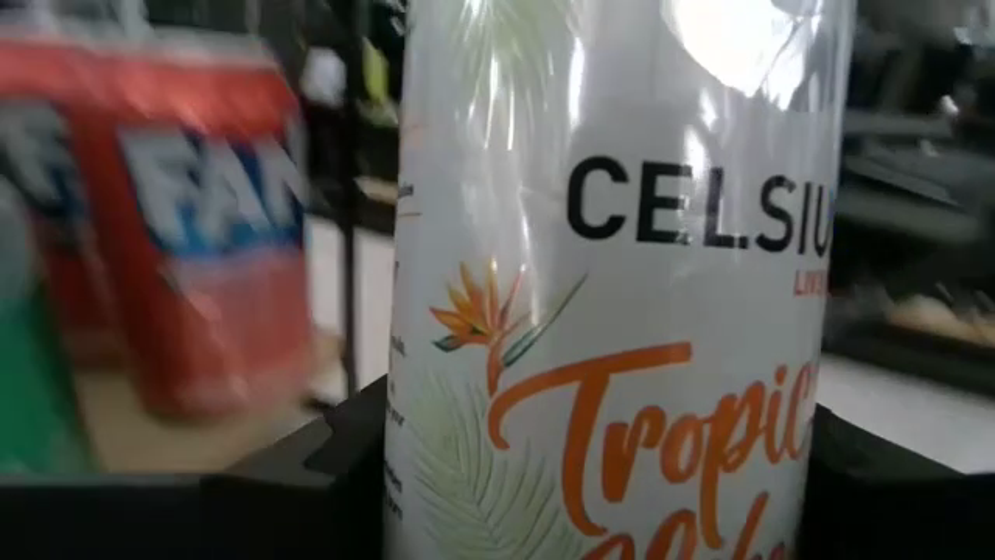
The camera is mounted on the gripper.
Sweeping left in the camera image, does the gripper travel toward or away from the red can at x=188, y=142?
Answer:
toward
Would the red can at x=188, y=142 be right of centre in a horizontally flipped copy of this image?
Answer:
yes
